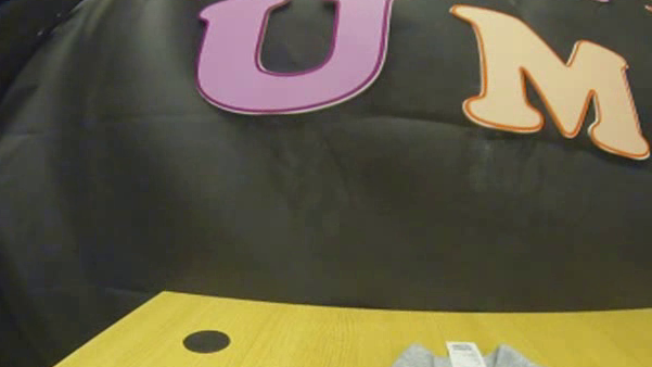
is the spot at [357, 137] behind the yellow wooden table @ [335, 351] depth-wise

yep

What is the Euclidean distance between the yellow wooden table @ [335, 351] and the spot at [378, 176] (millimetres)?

From the yellow wooden table @ [335, 351] to the spot at [378, 176] it is 268 mm.

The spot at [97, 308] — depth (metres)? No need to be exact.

The spot at [97, 308] is at a depth of 0.52 m.

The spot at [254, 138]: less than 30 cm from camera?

nope

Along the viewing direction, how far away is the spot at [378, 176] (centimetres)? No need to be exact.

Looking through the camera, the spot at [378, 176] is about 48 cm away.

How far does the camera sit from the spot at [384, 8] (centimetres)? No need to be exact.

Measured from the camera, the spot at [384, 8] is 44 cm away.

